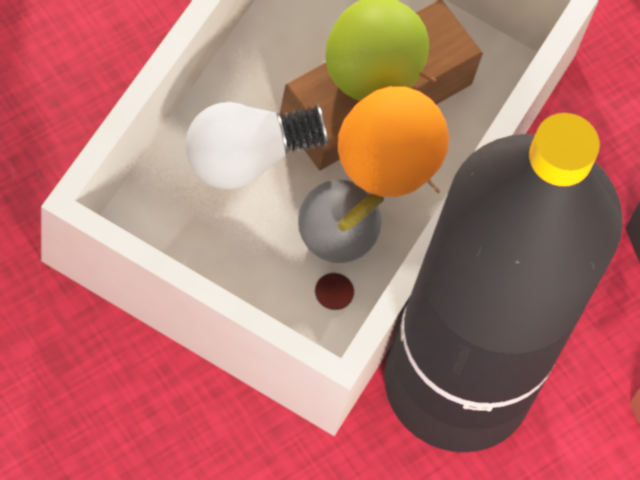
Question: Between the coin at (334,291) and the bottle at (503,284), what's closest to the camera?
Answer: the bottle

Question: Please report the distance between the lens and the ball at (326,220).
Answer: 4.4 ft

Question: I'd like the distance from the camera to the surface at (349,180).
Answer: 4.6 ft

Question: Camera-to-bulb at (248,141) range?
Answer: 4.4 ft

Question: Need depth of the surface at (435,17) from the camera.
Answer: 4.6 ft

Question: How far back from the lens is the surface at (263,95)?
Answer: 4.7 ft

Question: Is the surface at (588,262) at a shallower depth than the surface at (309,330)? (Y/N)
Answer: Y

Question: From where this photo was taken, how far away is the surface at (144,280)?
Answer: 4.3 ft

